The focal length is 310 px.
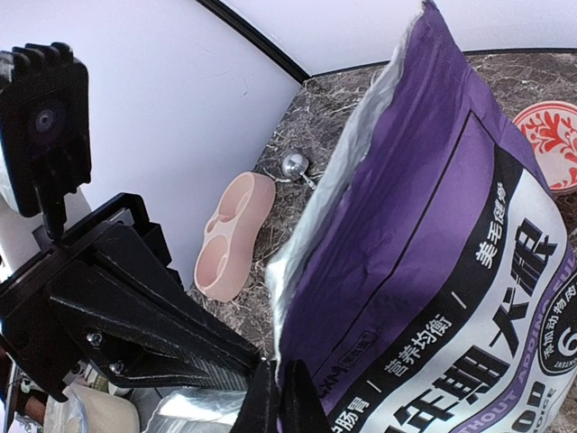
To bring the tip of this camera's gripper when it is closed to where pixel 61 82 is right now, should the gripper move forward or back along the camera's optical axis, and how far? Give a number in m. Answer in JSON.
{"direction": "back", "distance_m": 0.019}

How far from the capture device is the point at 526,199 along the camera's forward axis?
9.9 centimetres

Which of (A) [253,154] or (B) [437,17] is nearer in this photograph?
(B) [437,17]

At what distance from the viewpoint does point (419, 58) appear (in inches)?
2.98

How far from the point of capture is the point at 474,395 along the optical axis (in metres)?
0.098

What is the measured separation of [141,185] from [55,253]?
2.168 ft

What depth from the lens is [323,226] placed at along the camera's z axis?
8.0 centimetres

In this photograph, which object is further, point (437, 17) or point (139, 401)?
point (139, 401)

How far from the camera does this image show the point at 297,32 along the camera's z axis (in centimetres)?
67.7

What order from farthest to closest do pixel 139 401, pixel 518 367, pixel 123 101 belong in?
1. pixel 139 401
2. pixel 123 101
3. pixel 518 367

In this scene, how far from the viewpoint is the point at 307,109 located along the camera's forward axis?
0.740 metres

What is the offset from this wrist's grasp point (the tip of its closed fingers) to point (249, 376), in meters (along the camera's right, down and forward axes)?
(-0.010, 0.000, -0.002)

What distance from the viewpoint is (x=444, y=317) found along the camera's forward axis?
3.75 inches

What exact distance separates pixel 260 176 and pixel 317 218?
2.031ft

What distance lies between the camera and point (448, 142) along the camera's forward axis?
0.295 ft

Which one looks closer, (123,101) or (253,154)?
(123,101)

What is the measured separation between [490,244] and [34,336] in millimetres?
175

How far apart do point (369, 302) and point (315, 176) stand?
51.1 cm

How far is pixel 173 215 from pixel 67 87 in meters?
0.723

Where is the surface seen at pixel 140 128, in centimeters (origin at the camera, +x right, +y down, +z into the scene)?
(-34.1, -21.6, 68.0)

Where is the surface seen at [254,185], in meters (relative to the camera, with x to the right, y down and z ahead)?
(-0.055, -0.068, 0.659)

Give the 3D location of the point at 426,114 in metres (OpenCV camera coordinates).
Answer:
(0.045, -0.031, 0.084)

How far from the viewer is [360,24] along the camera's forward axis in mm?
545

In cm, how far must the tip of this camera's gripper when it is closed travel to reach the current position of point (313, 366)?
1.2

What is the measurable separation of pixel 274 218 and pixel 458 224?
1.797ft

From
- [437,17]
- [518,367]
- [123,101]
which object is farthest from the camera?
[123,101]

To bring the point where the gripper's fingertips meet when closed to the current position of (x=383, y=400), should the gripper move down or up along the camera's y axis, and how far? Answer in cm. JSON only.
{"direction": "down", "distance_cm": 2.2}
